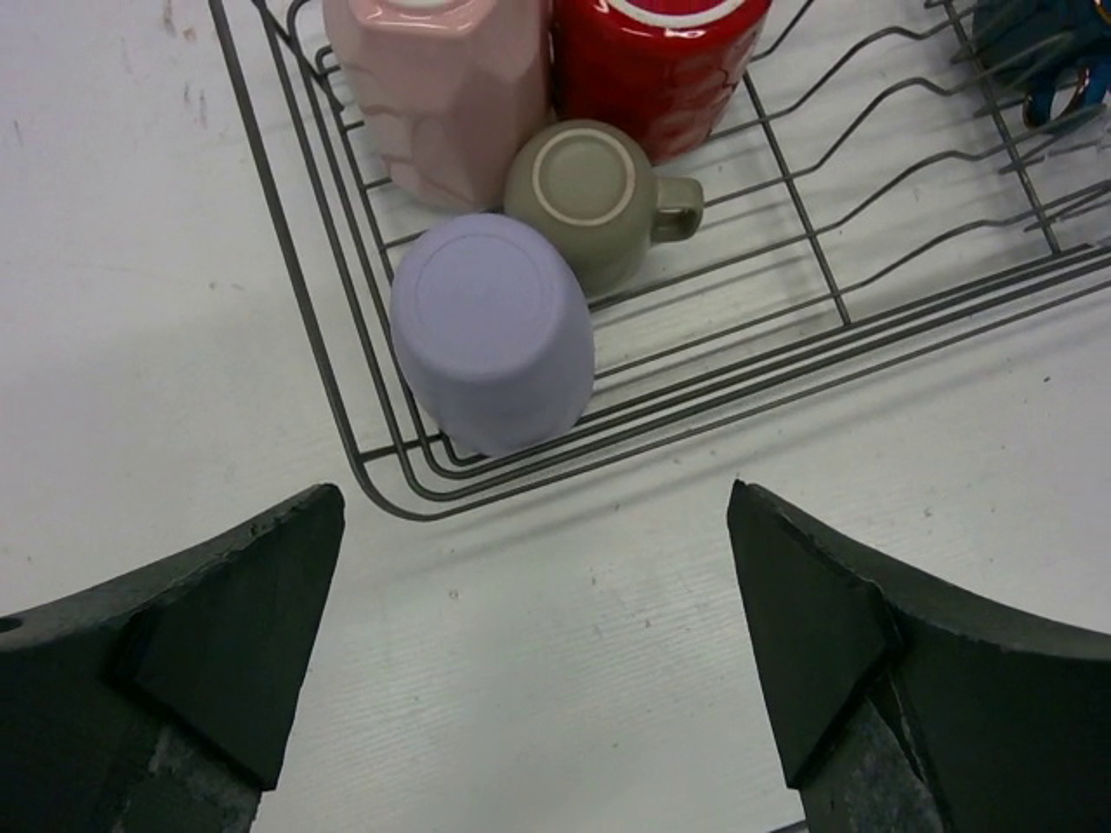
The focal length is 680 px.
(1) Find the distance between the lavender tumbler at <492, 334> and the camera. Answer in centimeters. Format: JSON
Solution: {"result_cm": 19.7}
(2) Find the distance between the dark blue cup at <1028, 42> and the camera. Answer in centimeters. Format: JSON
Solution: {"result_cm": 30.0}
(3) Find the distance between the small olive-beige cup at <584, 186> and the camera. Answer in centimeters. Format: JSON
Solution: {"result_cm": 26.0}
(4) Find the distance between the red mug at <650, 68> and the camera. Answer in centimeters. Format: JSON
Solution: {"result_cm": 24.4}
